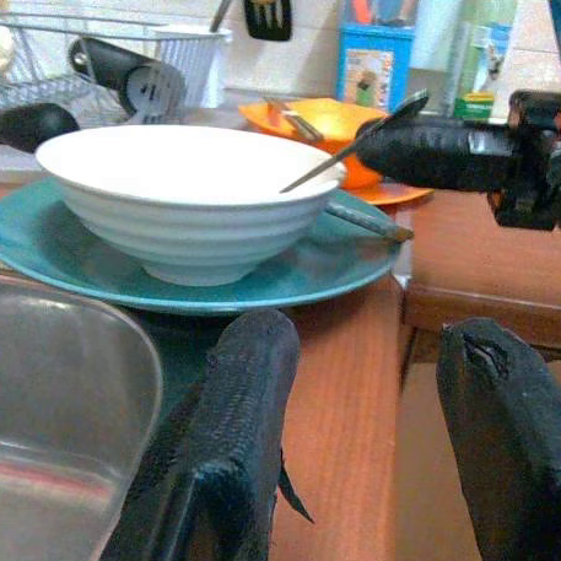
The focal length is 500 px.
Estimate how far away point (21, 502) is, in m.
0.333
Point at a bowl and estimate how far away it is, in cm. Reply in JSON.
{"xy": [206, 215], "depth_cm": 21.0}
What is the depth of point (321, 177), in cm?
29.7
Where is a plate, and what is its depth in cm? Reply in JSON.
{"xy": [31, 232], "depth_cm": 26.1}
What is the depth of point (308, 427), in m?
0.208
